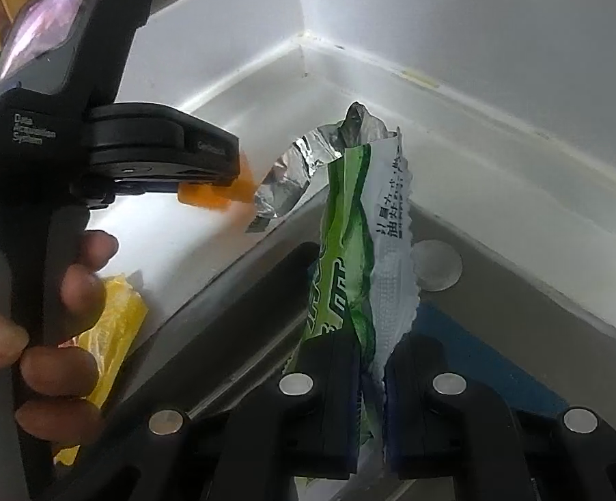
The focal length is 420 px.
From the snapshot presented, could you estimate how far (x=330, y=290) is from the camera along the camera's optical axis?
11.4 cm

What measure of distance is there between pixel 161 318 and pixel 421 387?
0.723ft

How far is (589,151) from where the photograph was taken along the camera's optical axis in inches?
8.73

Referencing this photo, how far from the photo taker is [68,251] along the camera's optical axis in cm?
13.4

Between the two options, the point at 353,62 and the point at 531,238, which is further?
the point at 353,62

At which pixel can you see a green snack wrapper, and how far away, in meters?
(353, 254), 0.109 meters

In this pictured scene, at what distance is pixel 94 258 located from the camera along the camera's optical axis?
0.489 ft

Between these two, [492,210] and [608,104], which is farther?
[492,210]

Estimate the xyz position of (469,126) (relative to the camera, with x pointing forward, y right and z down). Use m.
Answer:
(0.281, 0.117, -0.090)

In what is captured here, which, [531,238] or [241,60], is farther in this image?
[241,60]

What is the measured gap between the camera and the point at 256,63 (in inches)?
14.07

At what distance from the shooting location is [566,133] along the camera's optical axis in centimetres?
22.8

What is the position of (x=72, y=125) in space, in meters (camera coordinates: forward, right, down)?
(0.108, -0.073, -0.034)

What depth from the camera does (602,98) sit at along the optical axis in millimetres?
190

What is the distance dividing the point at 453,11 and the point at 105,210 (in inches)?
12.22

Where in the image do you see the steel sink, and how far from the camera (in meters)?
[510, 302], 0.228 meters

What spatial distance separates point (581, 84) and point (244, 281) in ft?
0.803

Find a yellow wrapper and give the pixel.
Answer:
(117, 322)

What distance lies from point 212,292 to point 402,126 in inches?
7.73

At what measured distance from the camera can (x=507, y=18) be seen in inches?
8.06
